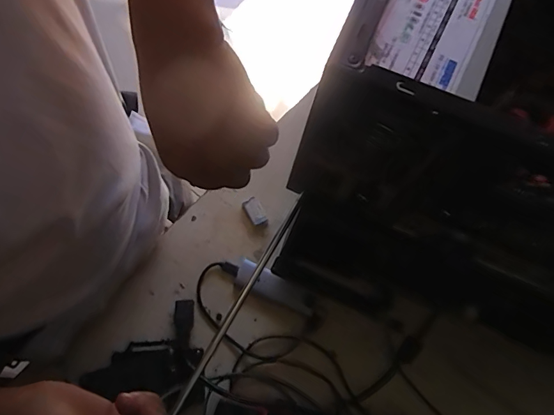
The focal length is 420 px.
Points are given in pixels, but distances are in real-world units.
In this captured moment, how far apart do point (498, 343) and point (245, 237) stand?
33.2 cm

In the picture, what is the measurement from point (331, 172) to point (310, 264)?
0.761 ft

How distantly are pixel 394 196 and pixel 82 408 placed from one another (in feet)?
0.874

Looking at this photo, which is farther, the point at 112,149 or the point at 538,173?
the point at 112,149

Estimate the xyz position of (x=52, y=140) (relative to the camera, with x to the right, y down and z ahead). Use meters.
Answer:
(-0.142, -0.043, 0.258)

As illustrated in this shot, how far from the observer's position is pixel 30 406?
0.248 m

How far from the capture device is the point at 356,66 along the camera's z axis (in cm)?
23.5

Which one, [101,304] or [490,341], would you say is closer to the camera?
[101,304]

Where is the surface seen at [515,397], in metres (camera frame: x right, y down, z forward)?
(0.275, 0.221, 0.513)

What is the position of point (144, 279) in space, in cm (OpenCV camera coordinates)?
(-16.8, 9.1, 52.4)

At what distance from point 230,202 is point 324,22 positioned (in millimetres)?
1631

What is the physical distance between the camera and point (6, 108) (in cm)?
22.3

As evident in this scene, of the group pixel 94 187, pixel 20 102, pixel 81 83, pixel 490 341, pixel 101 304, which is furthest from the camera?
pixel 490 341

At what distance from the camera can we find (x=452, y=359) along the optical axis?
0.525 meters

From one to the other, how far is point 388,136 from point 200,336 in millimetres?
344

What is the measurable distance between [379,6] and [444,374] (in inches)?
17.20

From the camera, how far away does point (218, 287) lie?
1.731 feet

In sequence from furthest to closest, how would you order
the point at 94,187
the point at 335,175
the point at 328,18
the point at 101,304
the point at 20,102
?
1. the point at 328,18
2. the point at 101,304
3. the point at 335,175
4. the point at 94,187
5. the point at 20,102

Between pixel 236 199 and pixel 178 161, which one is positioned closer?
pixel 178 161

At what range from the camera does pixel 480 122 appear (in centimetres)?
22.8

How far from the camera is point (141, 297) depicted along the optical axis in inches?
20.21

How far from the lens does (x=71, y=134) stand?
0.275m

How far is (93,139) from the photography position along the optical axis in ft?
0.979
